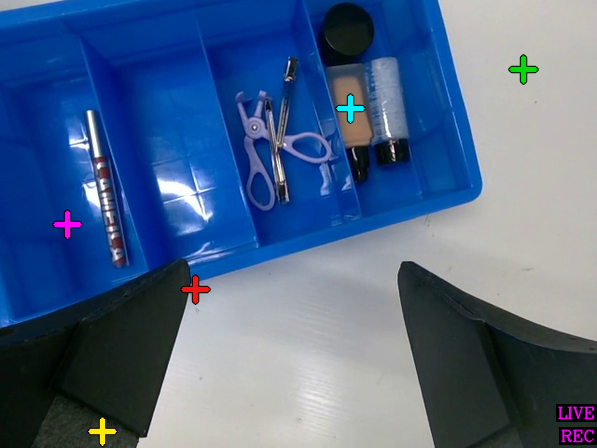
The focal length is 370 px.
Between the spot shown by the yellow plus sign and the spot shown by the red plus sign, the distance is 243 mm.
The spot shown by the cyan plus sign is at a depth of 310 mm.
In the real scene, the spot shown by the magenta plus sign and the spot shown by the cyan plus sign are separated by 260 mm, point to point.
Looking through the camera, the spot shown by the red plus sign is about 326 mm away.
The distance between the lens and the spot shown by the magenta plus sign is 308 mm.
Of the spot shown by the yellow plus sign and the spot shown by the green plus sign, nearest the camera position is the spot shown by the yellow plus sign.
